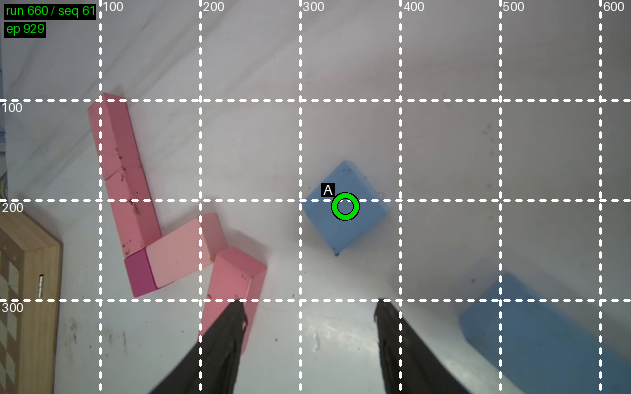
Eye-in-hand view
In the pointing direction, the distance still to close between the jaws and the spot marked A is 2.5 cm.
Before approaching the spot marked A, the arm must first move 1.6 cm to the right and 3.6 cm up.
